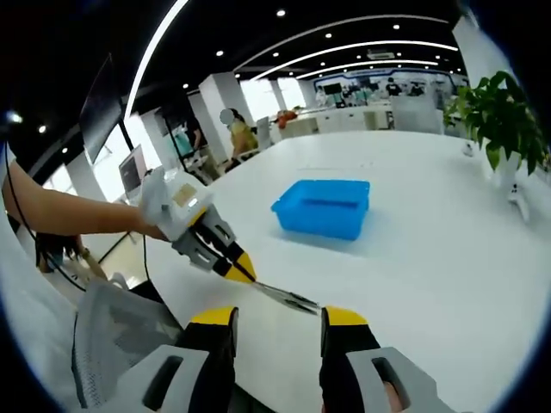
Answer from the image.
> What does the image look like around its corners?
Dark and rounded, with wide-angle distortion.
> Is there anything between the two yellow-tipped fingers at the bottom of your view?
Possibly the tip of a thin metallic object.
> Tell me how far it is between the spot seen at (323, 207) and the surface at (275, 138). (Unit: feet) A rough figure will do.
My estimate is 10 feet.
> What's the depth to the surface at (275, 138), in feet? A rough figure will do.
Roughly 10 feet.
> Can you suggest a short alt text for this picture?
Two grippers at a white table in an office.
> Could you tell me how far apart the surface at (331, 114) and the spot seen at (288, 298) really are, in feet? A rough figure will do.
Around 9 feet.
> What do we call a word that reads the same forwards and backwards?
A word that reads the same in both directions is called a palindrome.
